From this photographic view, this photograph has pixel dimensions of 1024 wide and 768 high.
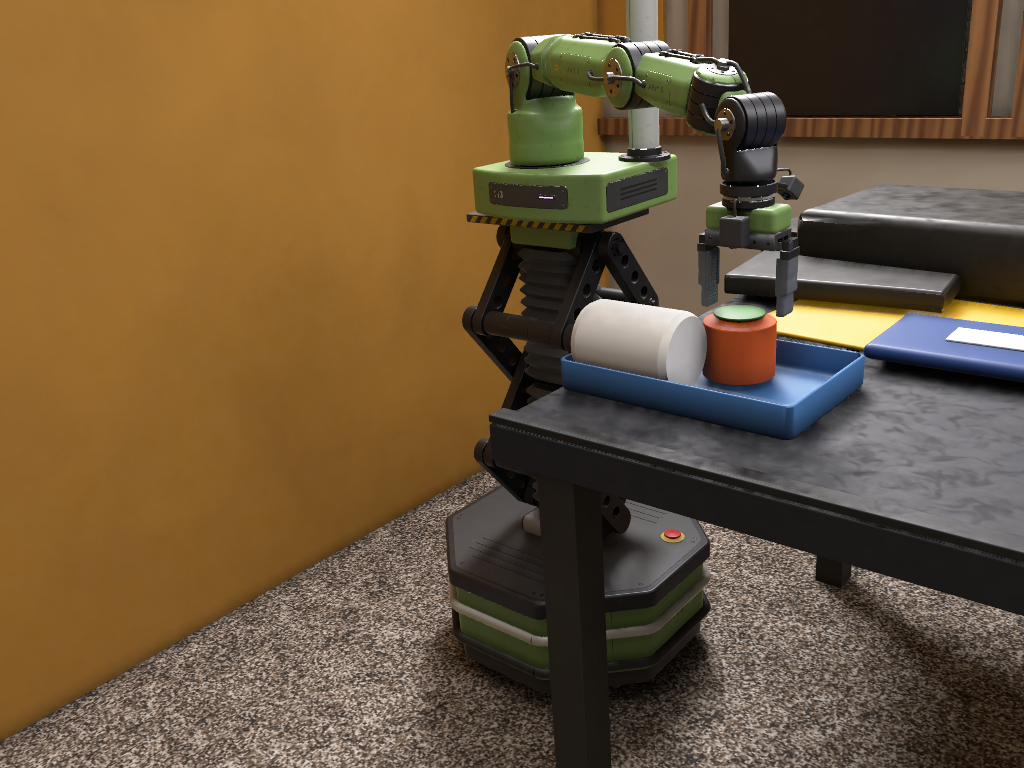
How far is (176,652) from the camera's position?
204.9 centimetres

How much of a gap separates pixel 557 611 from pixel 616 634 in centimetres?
48.7

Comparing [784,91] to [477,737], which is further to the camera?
[784,91]

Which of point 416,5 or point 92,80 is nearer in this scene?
point 92,80

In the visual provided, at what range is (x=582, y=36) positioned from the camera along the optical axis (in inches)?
57.38

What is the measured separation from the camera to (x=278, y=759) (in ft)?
5.635

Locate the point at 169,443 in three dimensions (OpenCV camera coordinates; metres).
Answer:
(-0.721, 0.125, 1.982)

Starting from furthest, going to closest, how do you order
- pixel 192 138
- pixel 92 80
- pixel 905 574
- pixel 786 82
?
pixel 786 82, pixel 192 138, pixel 92 80, pixel 905 574

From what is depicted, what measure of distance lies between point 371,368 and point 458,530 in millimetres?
596

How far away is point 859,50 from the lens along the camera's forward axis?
2.397 metres

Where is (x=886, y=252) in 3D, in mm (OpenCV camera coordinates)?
(628, -221, 1579)

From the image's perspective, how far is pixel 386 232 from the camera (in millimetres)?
2348

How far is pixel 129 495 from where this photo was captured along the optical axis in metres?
1.932

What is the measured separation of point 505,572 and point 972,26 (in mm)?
1670

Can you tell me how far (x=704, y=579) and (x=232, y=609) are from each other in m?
1.085

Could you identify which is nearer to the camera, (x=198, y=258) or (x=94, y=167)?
(x=94, y=167)

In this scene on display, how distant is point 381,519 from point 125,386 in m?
0.838

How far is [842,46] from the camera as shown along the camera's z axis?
2.420 meters

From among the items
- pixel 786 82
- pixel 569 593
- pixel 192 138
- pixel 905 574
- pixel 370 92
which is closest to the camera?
pixel 905 574

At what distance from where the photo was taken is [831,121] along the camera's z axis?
8.143 feet

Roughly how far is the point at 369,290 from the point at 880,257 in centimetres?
123.1

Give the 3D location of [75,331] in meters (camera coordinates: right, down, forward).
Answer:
(-0.828, -0.100, 1.786)

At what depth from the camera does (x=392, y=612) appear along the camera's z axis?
2.136 m
